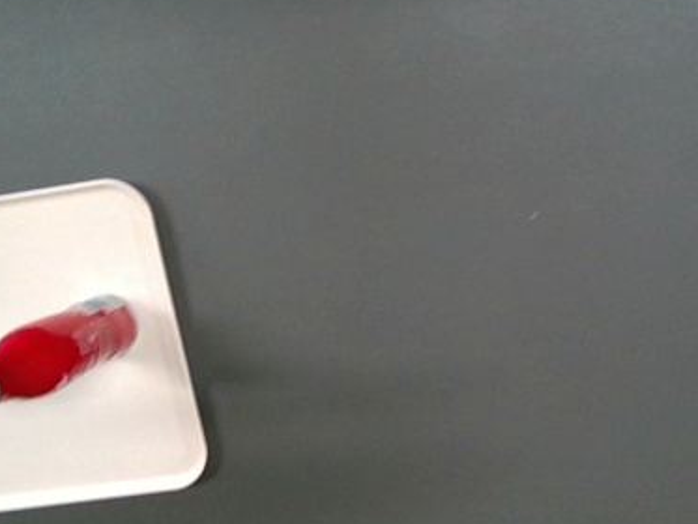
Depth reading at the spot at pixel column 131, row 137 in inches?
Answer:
23.7 inches
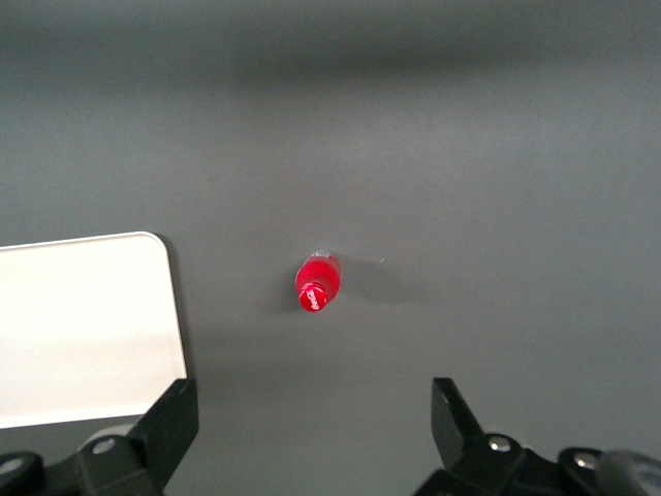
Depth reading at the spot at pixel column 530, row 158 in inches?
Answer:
21.9 inches
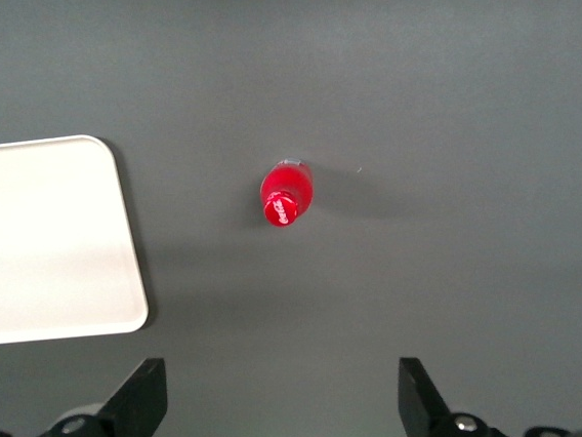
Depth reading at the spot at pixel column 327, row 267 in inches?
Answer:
20.6 inches
